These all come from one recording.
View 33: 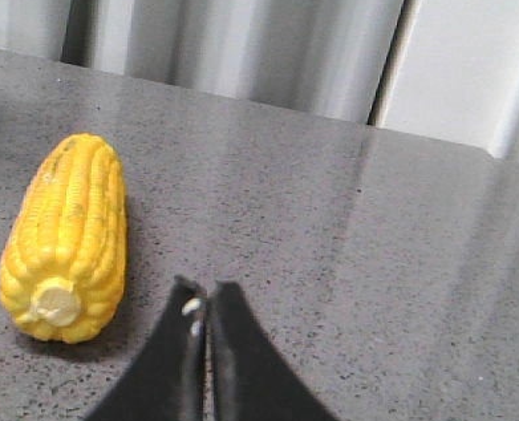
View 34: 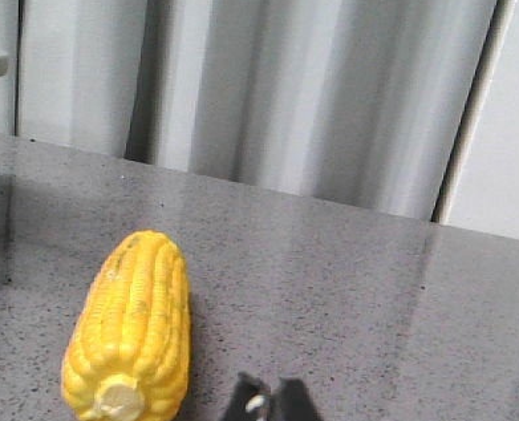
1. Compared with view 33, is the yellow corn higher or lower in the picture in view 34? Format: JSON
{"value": "lower"}
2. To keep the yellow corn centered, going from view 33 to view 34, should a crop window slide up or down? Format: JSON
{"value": "down"}
